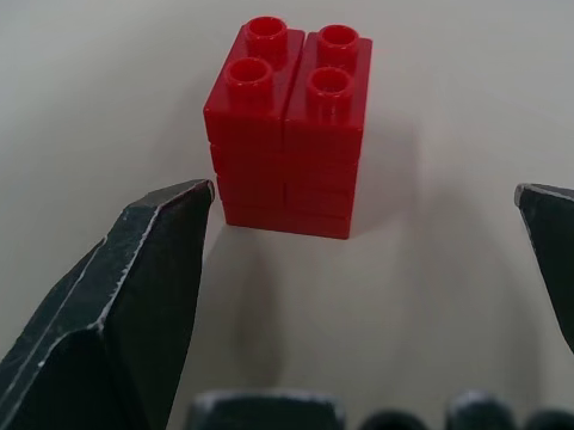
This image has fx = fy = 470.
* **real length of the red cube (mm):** 48
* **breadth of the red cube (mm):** 31
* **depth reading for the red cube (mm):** 93
